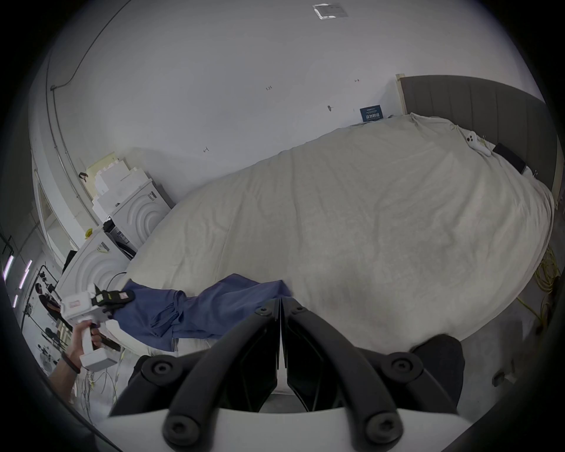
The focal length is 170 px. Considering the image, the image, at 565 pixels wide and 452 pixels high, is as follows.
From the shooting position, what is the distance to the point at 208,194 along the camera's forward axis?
960mm

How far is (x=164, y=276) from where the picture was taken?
48.3cm

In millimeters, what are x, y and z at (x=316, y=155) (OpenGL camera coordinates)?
(160, 335, -735)

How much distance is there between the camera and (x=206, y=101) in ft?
3.023

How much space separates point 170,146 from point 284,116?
3.211 ft

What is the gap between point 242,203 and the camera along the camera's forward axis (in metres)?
0.635

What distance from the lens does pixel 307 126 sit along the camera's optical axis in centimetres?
105.6

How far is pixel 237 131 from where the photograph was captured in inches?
42.72

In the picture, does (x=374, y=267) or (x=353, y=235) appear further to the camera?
(x=353, y=235)

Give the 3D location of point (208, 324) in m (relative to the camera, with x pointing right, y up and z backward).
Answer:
(-0.143, -0.188, -0.266)

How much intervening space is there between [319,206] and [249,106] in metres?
1.009

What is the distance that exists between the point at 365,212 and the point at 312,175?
0.289 metres

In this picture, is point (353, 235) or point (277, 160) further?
point (277, 160)

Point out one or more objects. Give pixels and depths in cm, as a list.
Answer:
- bed (352, 214): 36.4 cm
- blue shirt (211, 308): 27.9 cm

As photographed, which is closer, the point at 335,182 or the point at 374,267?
the point at 374,267

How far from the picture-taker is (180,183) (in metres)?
1.338

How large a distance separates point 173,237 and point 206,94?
102.4 cm

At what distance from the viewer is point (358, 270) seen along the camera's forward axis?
262 millimetres
